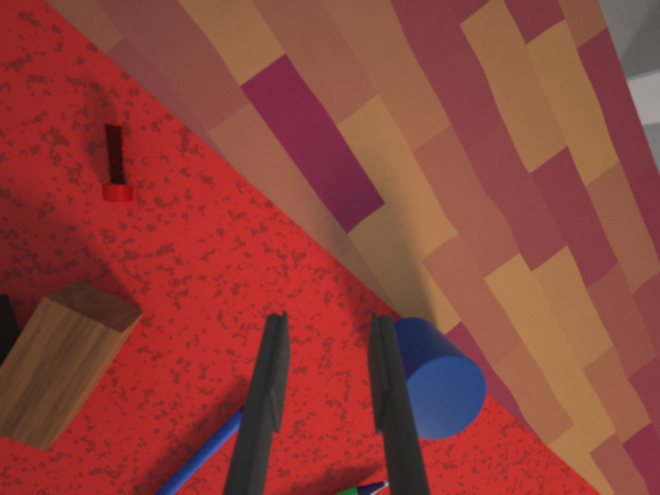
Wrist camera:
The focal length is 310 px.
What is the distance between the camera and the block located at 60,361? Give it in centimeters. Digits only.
14.4
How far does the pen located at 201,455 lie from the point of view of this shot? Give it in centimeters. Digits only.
18.6
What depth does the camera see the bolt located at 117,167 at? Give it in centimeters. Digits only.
14.6
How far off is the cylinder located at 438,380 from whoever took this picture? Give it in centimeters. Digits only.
15.6
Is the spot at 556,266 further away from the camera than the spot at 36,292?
yes
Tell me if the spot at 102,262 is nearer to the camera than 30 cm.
yes
